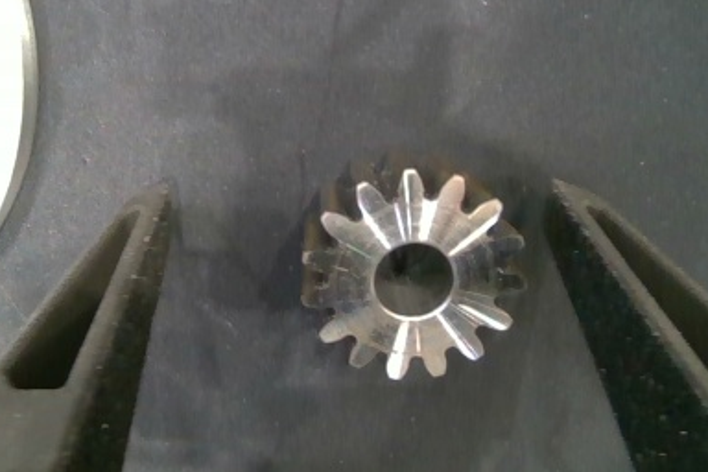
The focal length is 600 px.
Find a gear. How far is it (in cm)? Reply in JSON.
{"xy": [413, 271], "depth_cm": 11.9}
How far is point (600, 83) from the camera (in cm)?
12.2
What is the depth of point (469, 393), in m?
0.14
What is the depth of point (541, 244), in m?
0.13
